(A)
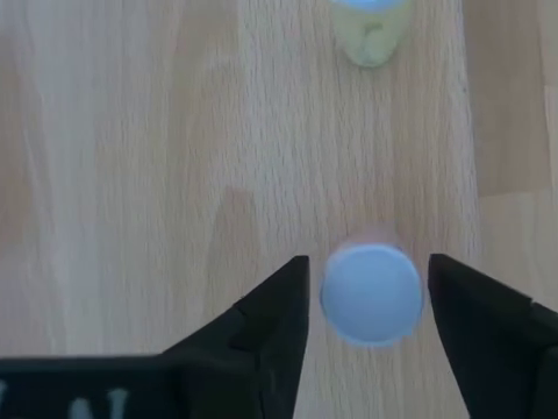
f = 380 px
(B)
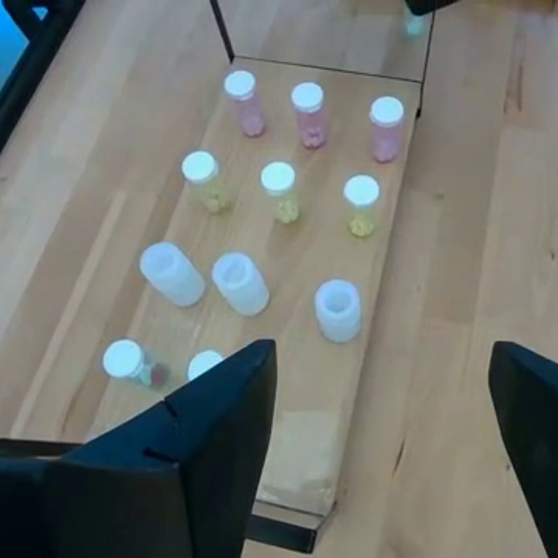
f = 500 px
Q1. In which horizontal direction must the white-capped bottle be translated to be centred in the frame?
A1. right

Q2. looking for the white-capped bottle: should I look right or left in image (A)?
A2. right

